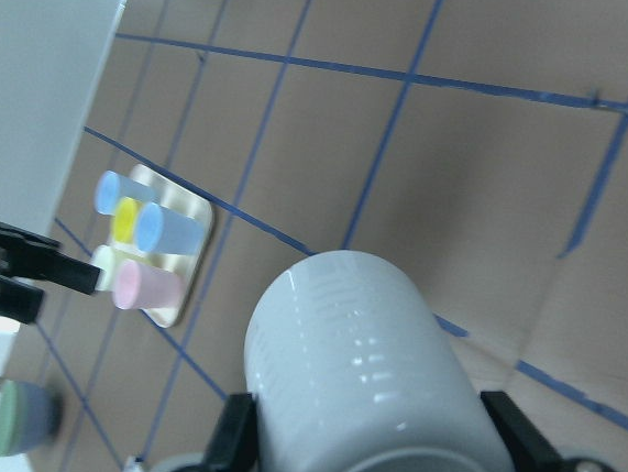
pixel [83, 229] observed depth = 1171mm
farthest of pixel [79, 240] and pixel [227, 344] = pixel [79, 240]
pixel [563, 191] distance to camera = 448mm
